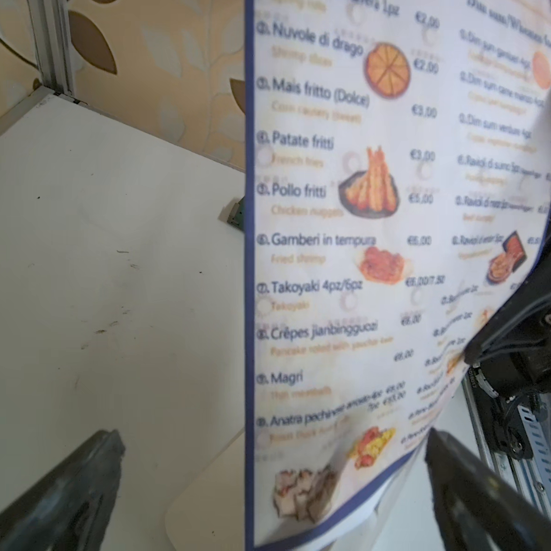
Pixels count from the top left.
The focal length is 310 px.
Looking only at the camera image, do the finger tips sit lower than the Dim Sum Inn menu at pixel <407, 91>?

yes

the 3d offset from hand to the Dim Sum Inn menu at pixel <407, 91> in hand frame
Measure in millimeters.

39 right, 91 up and 40 forward

